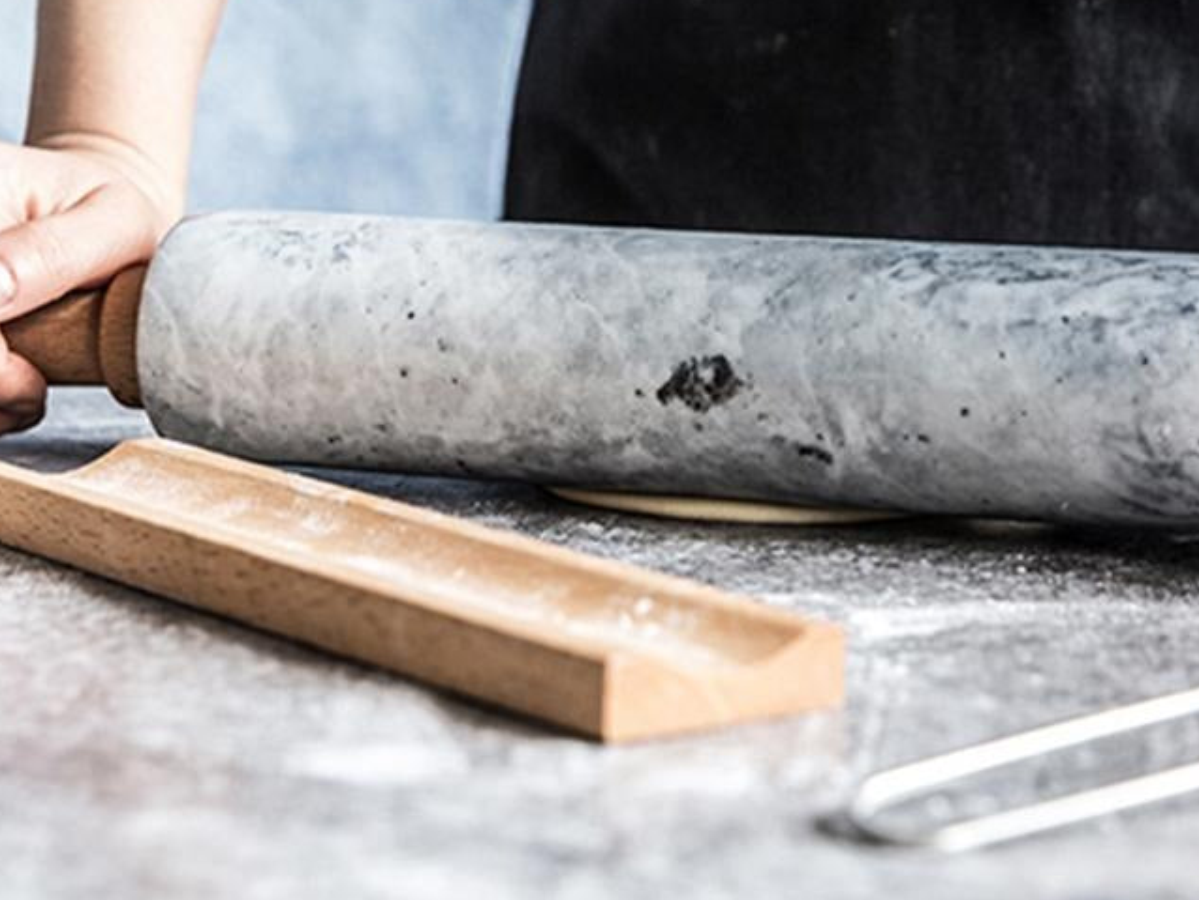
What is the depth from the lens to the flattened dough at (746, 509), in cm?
78.4
